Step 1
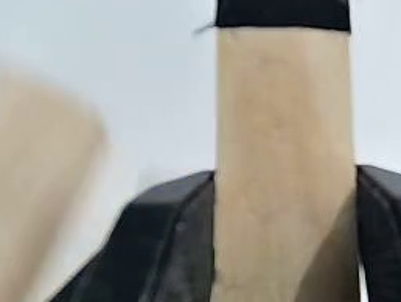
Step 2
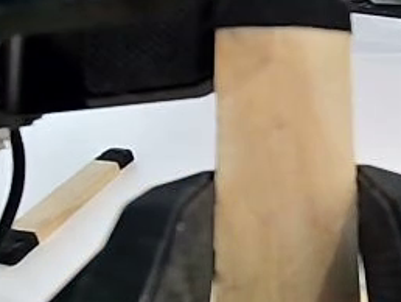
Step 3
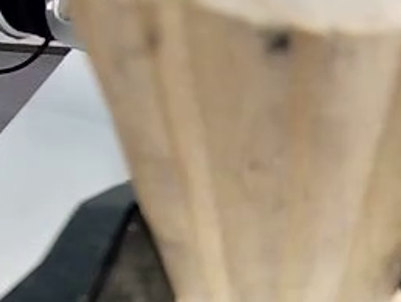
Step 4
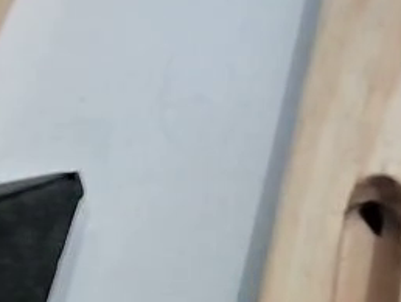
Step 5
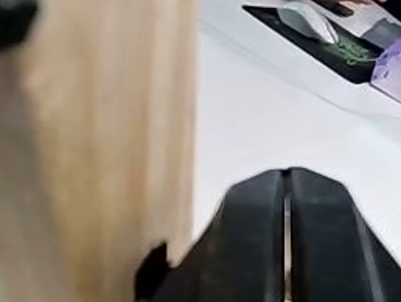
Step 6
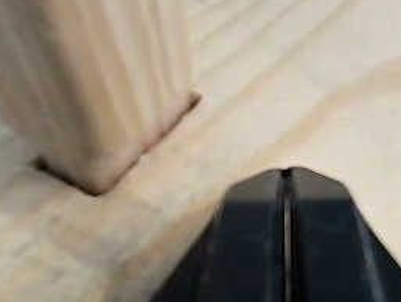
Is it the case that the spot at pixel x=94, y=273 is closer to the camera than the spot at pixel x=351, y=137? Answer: Yes
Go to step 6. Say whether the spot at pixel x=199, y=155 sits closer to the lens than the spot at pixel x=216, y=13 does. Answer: Yes
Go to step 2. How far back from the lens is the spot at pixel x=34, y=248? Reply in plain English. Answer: About 13.1 inches from the camera.
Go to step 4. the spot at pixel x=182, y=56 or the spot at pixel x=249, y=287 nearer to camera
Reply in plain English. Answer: Closer: the spot at pixel x=249, y=287
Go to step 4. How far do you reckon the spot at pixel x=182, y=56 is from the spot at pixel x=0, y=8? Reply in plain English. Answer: Around 2.1 inches, point to point.
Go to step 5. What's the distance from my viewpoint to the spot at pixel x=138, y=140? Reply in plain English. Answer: Depth: 3.0 inches.
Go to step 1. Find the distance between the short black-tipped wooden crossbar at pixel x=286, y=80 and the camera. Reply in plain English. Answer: It's roughly 3.8 inches from the lens.
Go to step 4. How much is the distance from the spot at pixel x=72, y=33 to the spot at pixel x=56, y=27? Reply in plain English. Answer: ~0.2 inches
